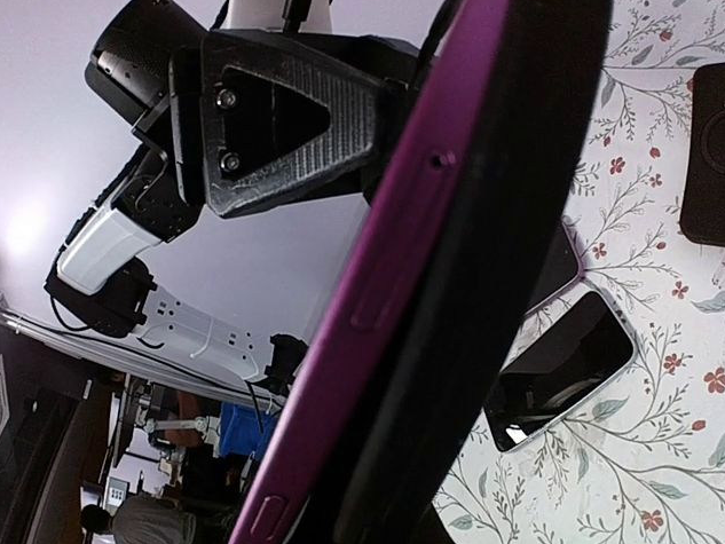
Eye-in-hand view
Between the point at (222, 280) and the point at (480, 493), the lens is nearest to the point at (480, 493).
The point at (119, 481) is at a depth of 2.66 m.
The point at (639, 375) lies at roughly 0.22 m from the camera.
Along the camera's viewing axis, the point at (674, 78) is 0.23 m out.
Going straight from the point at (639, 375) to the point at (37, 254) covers 0.93 m.
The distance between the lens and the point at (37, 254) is 0.59 m.
